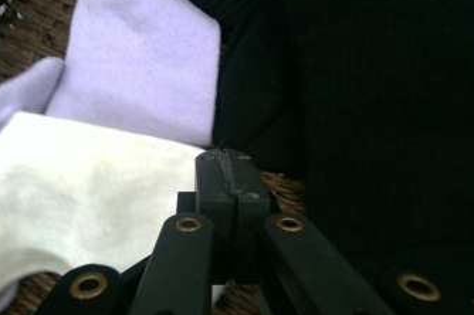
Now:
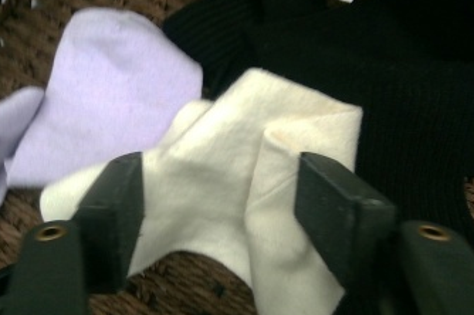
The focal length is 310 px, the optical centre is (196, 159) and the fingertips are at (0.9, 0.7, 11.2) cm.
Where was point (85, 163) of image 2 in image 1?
[108, 132]
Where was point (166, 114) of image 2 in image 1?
[184, 74]
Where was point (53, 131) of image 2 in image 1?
[75, 100]
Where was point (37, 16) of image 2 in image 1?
out of view
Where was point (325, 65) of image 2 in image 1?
[353, 5]
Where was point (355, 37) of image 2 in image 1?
out of view
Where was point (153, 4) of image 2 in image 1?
out of view
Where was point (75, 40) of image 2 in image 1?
[90, 5]
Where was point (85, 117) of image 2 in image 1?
[105, 83]
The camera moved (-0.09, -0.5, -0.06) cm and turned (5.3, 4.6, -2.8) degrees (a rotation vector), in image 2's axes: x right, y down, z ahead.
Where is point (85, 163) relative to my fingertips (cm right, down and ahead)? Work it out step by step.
In image 1: (108, 132)
Lens distortion: small
Without the rotation = (108, 132) rotated by (-5.3, -4.6, 2.8) degrees = (82, 155)
Parallax in y = 155 - 163 = -8 px, too small to triangulate
Estimated depth: about 14.3 cm
Right of the camera = (x - centre x) * depth / focal length = (85 - 196) * 14.3 / 310 = -5.1 cm
Down from the camera = (y - centre y) * depth / focal length = (163 - 159) * 14.3 / 310 = 0.2 cm
From the fingertips = (right, down, depth) - fingertips = (-5.1, 0.2, 14.3) - (0.9, 0.7, 11.2) = (-6.0, -0.5, 3.1) cm
If I closed now, would that point be between the fingertips? no
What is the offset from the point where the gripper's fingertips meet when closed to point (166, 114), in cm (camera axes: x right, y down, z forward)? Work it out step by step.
In image 1: (184, 74)
Lens distortion: small
Without the rotation = (184, 74) rotated by (-5.3, -4.6, 2.8) degrees = (163, 103)
Parallax in y = 103 - 114 = -11 px
Pixels from centre = 103 - 159 = -56 px
Depth = (focal length * move down - pixels from centre * move ahead) / parallax = (310 * (-0.5) - (-56) * (-0.06)) / (-11) = (-155 - 3.36) / (-11) = -158.36 / (-11) = 14.4 cm
Right of the camera = (x - centre x) * depth / focal length = (166 - 196) * 14.4 / 310 = -1.4 cm
Down from the camera = (y - centre y) * depth / focal length = (114 - 159) * 14.4 / 310 = -2.1 cm
From the fingertips = (right, down, depth) - fingertips = (-1.4, -2.1, 14.4) - (0.9, 0.7, 11.2) = (-2.3, -2.8, 3.2) cm
If I closed now, would that point be between the fingertips? no
